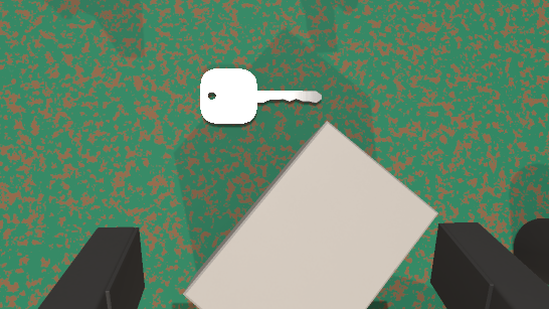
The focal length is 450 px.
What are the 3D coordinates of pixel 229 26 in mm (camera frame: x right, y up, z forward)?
(-23, 64, 228)

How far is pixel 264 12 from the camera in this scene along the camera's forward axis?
9.08 inches

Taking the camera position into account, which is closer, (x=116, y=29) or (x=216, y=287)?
(x=216, y=287)

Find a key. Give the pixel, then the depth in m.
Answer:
[240, 97], 0.220 m

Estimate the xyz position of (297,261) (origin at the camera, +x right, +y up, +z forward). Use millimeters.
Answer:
(8, -36, 155)

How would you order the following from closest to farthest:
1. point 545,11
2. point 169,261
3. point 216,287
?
point 216,287 < point 169,261 < point 545,11

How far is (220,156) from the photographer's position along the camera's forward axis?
8.61 inches

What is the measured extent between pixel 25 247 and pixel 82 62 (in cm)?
9.1

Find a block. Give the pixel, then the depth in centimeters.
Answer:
(312, 245), 15.7 centimeters

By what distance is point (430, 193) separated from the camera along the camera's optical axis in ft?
0.741

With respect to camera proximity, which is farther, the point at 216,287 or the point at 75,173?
the point at 75,173

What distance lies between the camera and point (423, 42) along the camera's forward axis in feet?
0.775

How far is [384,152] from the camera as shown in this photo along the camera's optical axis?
22.6 cm

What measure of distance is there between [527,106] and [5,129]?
0.849 feet

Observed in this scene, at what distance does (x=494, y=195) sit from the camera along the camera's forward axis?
229 mm

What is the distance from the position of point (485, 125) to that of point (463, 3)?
6.5 centimetres

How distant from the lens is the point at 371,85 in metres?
0.231

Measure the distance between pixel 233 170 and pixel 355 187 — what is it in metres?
0.075

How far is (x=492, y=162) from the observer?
0.758 ft
